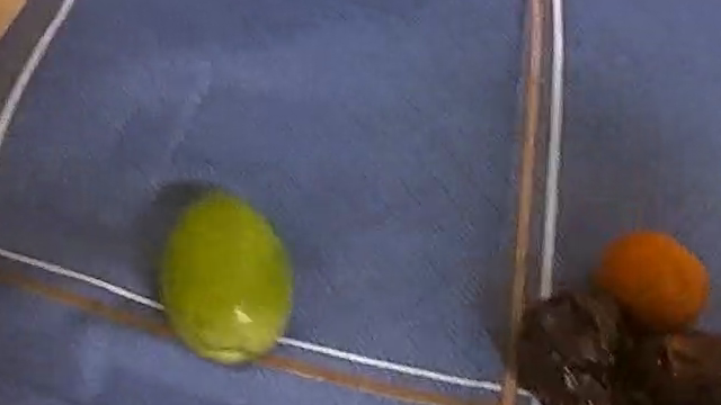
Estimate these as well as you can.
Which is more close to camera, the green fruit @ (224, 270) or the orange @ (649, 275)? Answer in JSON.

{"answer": "green fruit"}

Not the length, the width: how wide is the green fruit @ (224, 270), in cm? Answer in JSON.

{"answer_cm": 4}

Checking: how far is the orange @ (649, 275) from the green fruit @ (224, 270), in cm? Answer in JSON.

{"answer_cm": 13}

